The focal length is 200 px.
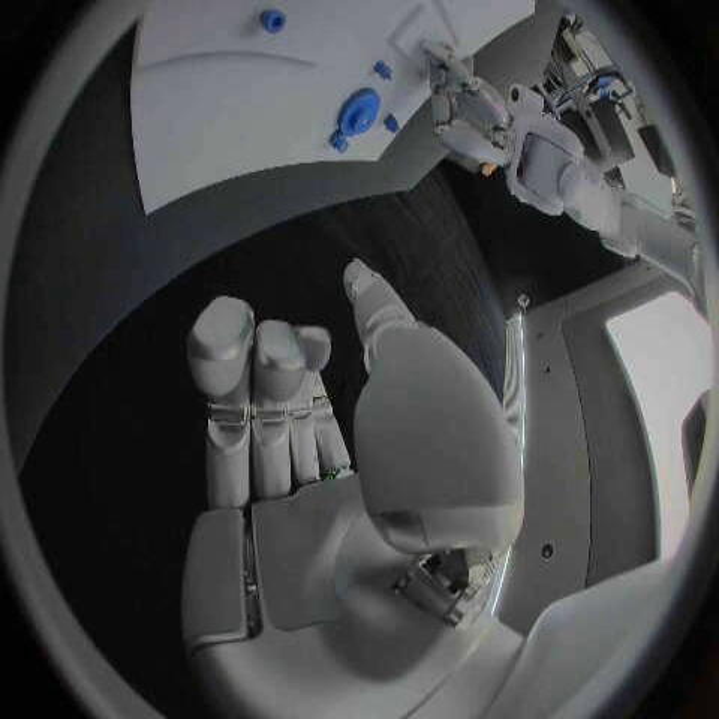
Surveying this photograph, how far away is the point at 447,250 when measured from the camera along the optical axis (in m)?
1.51

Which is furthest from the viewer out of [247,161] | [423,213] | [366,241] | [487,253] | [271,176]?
[487,253]

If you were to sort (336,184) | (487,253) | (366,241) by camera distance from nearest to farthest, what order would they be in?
(336,184), (366,241), (487,253)

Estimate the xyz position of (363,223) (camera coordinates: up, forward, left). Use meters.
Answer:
(0.553, 0.951, -0.046)

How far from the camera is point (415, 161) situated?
45.1 cm

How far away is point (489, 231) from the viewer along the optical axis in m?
2.10

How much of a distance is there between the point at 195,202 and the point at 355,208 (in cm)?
93.4

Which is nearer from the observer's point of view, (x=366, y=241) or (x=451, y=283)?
(x=366, y=241)

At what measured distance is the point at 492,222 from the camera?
2032 millimetres

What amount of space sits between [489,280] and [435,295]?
1533 millimetres

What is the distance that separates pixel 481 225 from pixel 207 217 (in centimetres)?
291.6

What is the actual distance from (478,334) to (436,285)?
712mm

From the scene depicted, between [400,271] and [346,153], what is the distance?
878 millimetres

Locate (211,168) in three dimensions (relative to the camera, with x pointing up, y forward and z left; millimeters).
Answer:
(141, 128, 133)

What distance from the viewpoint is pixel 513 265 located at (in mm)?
2126

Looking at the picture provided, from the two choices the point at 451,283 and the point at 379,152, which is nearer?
the point at 379,152

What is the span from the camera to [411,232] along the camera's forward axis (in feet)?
3.96

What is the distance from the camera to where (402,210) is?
3.892 feet

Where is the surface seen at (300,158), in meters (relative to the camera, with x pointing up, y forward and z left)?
(0.206, 0.206, 0.069)

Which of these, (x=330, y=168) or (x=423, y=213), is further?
(x=423, y=213)

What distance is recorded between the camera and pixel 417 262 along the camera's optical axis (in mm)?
1200

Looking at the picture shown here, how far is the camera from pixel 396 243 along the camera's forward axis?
3.591 feet

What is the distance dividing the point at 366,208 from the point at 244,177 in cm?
95.6
